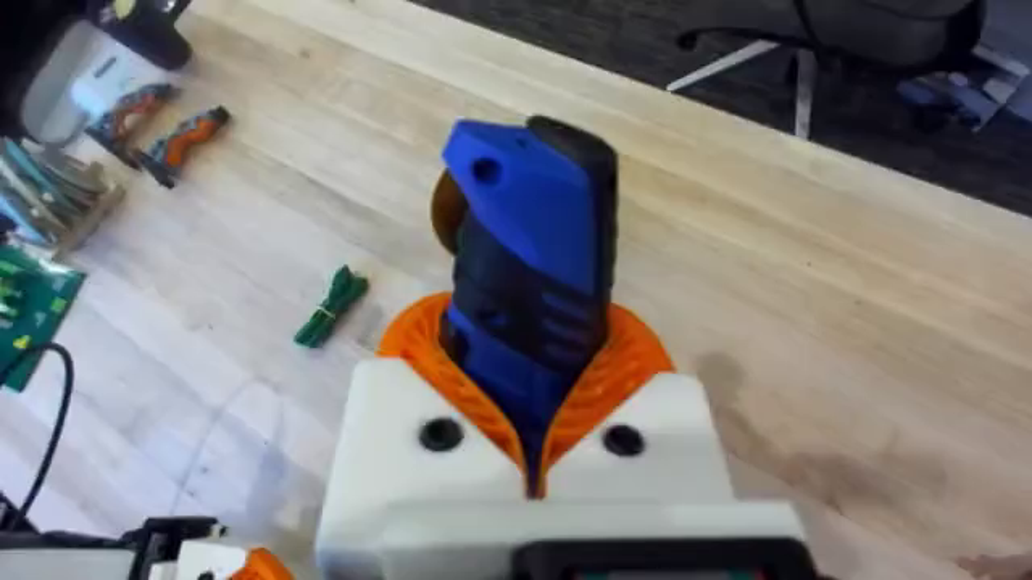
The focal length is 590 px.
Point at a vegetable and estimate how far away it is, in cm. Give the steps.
Pixel: (331, 306)
Edges: (309, 347), (356, 274)
Size in pixels = sqrt((356 - 309)**2 + (347 - 274)**2) = 87 px
True size ~ 9.3 cm
Depth = focal length * true size / size in pixels = 590 * 9.3 / 87 = 63.1 cm
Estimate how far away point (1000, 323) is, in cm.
50.5
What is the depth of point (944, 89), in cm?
138.1
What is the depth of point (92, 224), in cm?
76.7
